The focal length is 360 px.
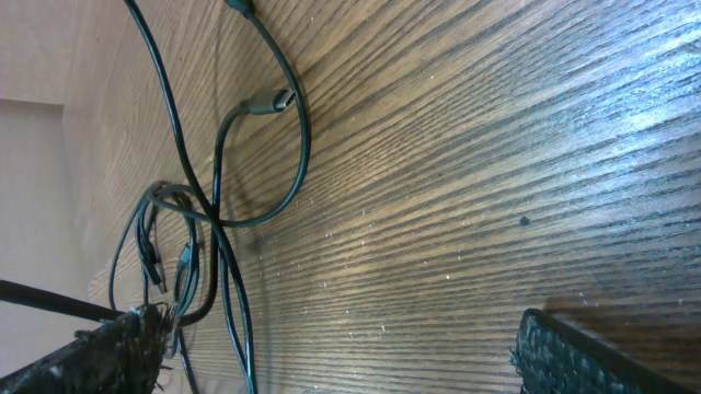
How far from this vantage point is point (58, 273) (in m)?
0.708

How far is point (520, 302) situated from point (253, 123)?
17.2cm

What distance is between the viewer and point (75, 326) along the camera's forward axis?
699 mm

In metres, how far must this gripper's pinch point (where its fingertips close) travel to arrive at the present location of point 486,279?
0.054

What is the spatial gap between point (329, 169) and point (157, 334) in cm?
10.5

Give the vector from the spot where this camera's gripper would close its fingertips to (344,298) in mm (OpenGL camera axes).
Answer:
(-1, -15, -77)

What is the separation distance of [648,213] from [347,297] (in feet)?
0.391

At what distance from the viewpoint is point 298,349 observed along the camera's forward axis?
0.202 meters

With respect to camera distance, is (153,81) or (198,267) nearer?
(198,267)

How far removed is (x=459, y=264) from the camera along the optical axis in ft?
0.416

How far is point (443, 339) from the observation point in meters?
0.134

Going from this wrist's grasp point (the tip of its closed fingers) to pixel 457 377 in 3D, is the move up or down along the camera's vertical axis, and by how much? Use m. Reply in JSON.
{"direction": "down", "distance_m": 0.033}

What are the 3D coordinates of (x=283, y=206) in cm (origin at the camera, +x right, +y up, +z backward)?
(-3.5, -0.6, -19.6)

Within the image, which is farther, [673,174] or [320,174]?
[320,174]

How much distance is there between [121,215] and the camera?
1.541ft

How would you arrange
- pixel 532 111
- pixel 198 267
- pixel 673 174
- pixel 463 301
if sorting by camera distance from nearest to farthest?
1. pixel 673 174
2. pixel 532 111
3. pixel 463 301
4. pixel 198 267

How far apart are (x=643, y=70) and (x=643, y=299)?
0.190 ft

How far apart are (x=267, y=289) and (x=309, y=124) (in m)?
0.107

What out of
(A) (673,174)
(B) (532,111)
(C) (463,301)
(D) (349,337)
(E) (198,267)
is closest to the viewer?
(A) (673,174)

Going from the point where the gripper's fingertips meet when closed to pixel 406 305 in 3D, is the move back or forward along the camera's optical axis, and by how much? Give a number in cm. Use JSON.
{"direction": "forward", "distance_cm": 5.1}

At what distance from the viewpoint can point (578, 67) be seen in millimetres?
97

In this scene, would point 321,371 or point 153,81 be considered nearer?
point 321,371

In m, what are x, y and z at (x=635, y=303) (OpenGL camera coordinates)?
(0.075, -0.028, -0.092)

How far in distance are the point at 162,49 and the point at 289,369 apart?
28.8cm

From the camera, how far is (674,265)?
86 millimetres

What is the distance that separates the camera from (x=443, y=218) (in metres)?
0.130

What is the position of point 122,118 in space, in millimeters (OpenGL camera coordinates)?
(-273, 93, -428)
